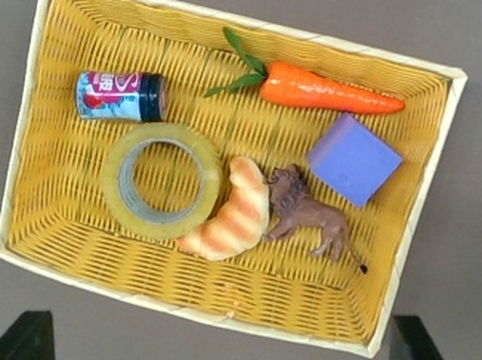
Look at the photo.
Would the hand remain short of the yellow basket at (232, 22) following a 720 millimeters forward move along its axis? Nope.
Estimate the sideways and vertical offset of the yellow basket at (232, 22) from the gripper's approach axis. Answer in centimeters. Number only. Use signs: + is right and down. [-1.5, -10.6]
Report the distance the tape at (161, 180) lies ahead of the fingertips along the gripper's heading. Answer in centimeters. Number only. 43.4
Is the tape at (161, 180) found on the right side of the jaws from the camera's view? Nope.
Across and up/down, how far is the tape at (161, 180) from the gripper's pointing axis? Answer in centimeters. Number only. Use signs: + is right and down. [-9.3, 5.4]
